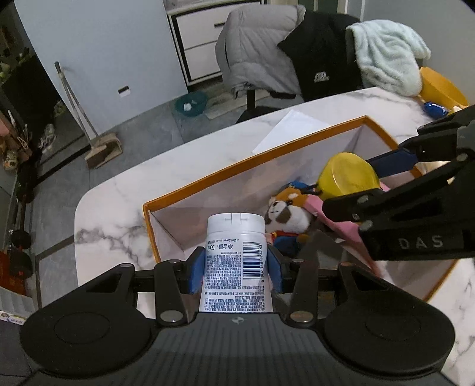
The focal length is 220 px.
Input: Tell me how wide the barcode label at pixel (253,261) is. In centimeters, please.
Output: The barcode label at pixel (253,261) is roughly 1.1 centimeters across.
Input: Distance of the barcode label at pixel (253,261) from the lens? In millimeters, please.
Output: The barcode label at pixel (253,261) appears at a camera distance of 127 millimeters.
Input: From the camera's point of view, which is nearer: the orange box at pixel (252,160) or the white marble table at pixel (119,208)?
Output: When the orange box at pixel (252,160) and the white marble table at pixel (119,208) are compared by distance to the camera, the closer is the orange box.
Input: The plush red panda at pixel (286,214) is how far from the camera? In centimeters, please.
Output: The plush red panda at pixel (286,214) is at a depth of 22.6 centimeters.
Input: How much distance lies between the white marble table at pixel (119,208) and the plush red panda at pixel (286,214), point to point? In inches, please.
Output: The straight-line distance between the white marble table at pixel (119,208) and the plush red panda at pixel (286,214) is 10.1 inches.
